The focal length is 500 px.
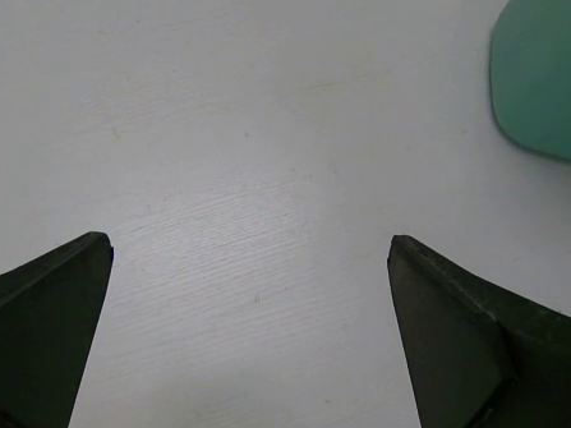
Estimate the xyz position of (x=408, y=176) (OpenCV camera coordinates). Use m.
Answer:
(0.114, -0.035, 0.473)

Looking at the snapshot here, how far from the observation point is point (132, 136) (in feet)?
1.459

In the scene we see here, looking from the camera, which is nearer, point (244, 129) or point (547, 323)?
point (547, 323)

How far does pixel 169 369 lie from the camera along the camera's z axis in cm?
39.2

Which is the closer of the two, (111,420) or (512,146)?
(111,420)

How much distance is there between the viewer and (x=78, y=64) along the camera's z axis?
1.504 ft

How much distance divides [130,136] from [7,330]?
0.374m

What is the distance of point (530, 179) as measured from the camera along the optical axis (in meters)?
0.493

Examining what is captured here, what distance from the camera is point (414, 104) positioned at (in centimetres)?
49.9

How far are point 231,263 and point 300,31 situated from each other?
251 millimetres

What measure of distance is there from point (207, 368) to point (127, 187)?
16.7cm

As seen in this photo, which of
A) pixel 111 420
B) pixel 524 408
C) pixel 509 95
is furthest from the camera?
pixel 509 95

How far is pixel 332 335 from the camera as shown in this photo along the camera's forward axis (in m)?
0.418

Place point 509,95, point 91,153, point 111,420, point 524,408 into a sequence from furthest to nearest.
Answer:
point 509,95, point 91,153, point 111,420, point 524,408

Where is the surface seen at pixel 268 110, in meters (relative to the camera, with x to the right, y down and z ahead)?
(-0.016, -0.098, 0.473)

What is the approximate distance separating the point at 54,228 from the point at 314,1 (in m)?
0.344

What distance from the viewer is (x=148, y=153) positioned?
1.451 feet

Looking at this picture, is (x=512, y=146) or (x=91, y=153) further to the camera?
(x=512, y=146)

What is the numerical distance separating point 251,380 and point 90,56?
32.8 cm

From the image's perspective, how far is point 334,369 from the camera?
0.410 m

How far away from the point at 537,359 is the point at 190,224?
0.377 m

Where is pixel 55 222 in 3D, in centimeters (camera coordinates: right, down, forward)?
(-19.3, 0.8, 41.2)

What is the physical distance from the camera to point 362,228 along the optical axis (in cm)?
45.1
